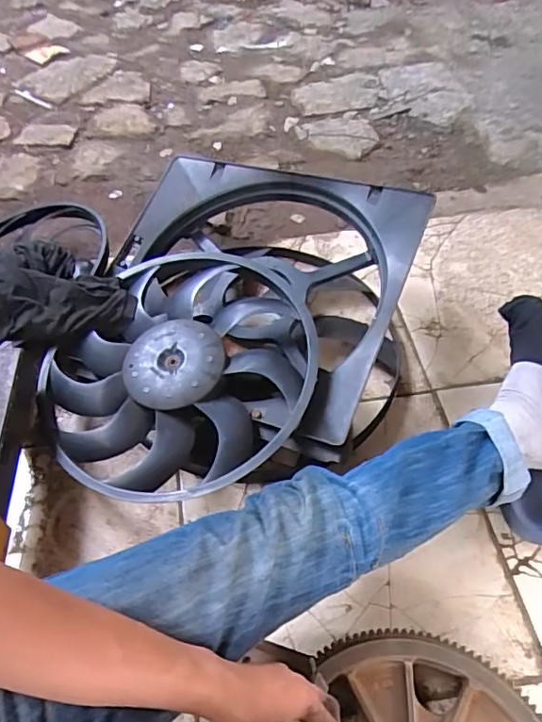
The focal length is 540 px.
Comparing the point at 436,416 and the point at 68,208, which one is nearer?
the point at 436,416

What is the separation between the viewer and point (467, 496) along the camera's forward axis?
0.649m

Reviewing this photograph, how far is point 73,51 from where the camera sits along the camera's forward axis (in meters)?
1.557

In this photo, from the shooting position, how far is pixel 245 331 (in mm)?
886

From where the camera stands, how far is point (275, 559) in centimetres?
49.5

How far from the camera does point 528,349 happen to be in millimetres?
810

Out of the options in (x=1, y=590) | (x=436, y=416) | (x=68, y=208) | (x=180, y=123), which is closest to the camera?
(x=1, y=590)

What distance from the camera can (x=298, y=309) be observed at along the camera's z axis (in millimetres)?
795

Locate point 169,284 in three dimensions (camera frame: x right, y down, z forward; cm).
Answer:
(-18.8, -13.9, 100.2)

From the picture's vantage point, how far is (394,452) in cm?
64.8

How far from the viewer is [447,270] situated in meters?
1.050

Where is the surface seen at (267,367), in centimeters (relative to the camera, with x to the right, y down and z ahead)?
(-0.6, 1.0, 76.7)

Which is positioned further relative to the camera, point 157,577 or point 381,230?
point 381,230

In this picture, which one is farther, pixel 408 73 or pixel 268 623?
pixel 408 73

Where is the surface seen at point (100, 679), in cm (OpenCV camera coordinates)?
(-12.2, 22.7, 37.0)

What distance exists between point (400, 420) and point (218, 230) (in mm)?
531

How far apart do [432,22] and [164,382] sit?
148.8 centimetres

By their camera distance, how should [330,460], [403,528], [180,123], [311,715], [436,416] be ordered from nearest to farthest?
[311,715]
[403,528]
[330,460]
[436,416]
[180,123]

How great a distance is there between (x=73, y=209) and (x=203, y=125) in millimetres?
498

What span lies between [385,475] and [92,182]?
36.33 inches

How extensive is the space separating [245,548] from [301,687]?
0.124 metres

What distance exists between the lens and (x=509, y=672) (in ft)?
2.059

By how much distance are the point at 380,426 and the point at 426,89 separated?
1007 mm
